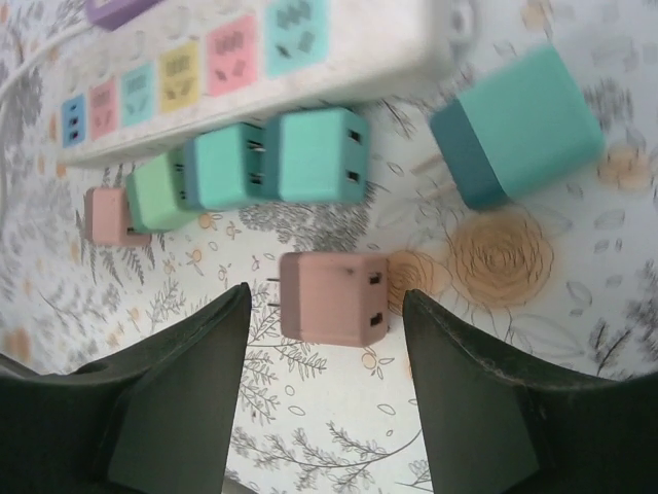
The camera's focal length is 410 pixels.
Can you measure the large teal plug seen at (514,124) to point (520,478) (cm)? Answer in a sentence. In the real scene, the large teal plug seen at (514,124) and point (520,478) are separated by 10.6cm, point to point.
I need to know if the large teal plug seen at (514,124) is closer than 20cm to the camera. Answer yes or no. Yes
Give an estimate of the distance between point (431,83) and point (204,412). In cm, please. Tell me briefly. The distance separating point (431,83) and point (204,412) is roughly 14.8cm.
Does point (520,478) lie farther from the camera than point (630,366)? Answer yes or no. No
